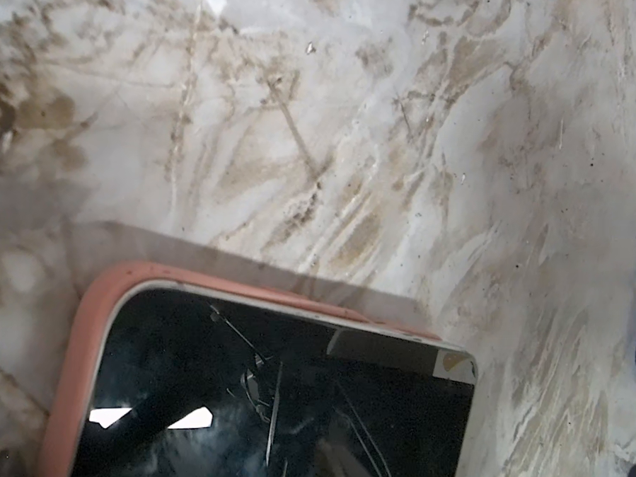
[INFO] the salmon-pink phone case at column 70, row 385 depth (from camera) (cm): 8.5
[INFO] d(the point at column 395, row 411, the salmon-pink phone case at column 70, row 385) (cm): 10.6
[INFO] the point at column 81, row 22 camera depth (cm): 8.7
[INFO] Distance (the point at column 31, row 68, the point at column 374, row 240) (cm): 12.6
